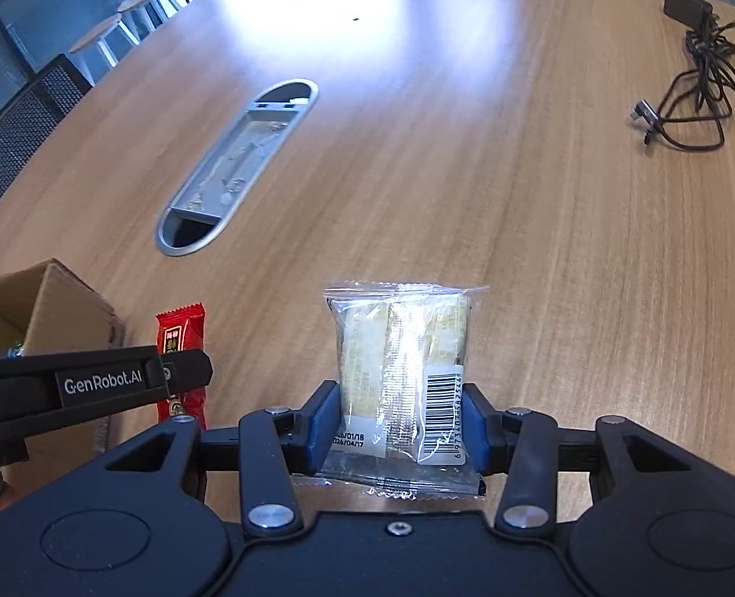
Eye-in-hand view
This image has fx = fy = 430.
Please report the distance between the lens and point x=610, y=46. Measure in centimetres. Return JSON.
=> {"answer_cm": 38.8}
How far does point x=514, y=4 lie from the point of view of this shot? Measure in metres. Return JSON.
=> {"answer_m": 0.474}
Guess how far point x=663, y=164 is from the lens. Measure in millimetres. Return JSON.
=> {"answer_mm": 295}
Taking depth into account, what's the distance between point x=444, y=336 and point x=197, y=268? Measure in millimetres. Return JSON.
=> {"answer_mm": 274}
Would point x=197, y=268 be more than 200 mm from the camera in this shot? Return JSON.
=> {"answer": true}
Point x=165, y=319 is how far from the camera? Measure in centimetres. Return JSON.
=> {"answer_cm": 21.4}
